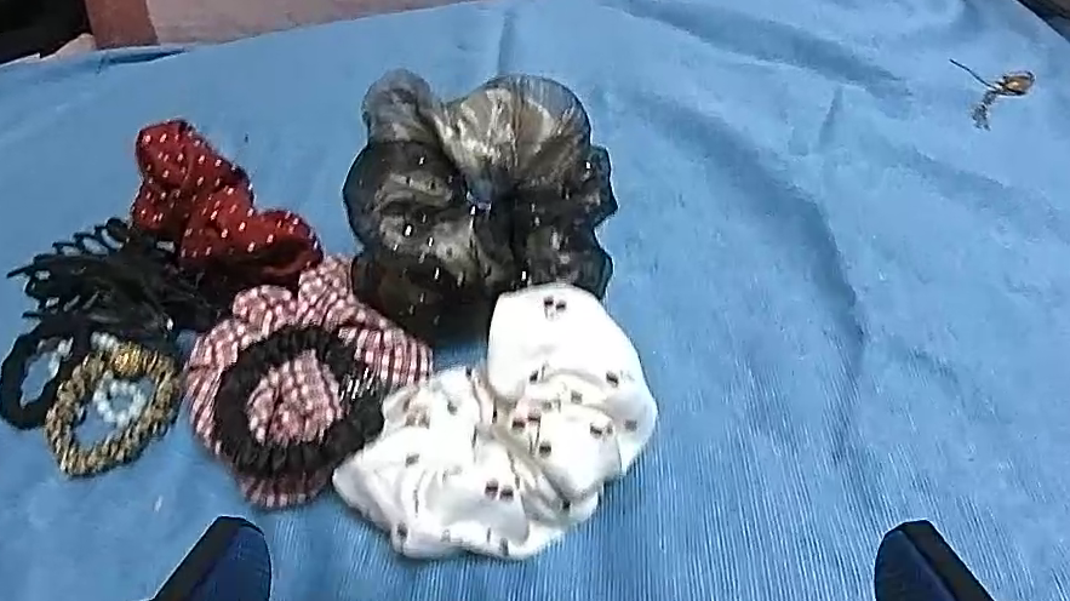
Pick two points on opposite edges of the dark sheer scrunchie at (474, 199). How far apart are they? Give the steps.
Real size ≈ 9.0 cm
Opposite edges: (345, 204), (614, 213)
Size in pixels = √((614 − 345)² + (213 − 204)²) = 269 px
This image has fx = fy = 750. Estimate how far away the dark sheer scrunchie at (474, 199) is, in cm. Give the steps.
Depth = focal length × real size ÷ size in pixels = 750 × 9.0 ÷ 269 = 25.1 cm
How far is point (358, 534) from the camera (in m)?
0.211
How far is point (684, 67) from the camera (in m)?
0.416
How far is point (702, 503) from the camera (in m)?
0.211
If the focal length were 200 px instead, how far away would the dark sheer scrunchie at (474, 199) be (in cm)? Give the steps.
Depth = focal length × real size ÷ size in pixels = 200 × 9.0 ÷ 269 = 6.7 cm
